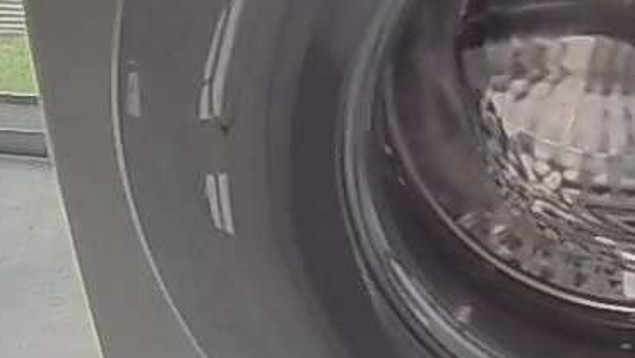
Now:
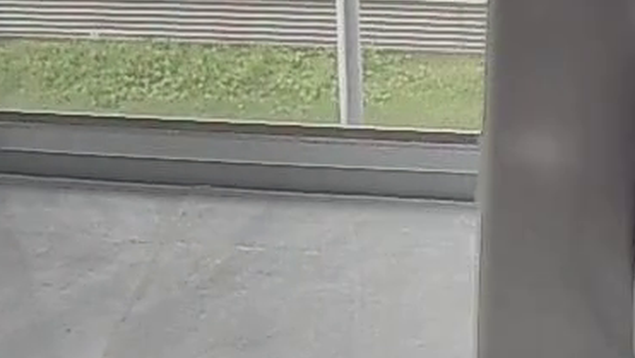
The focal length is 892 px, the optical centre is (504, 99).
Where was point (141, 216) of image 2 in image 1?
[28, 185]
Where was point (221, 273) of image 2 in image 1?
hidden
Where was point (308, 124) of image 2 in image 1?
hidden
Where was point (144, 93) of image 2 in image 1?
hidden
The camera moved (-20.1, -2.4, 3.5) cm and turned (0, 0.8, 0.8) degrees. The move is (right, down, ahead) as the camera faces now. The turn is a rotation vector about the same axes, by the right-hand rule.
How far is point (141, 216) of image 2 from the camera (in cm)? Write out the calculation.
Same point in image 1: (28, 185)
Lens distortion: too large to triangulate
Depth ~ 108.7 cm
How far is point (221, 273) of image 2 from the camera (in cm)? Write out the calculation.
Same point in image 1: hidden, so can't triangulate
Depth ~ 99.9 cm
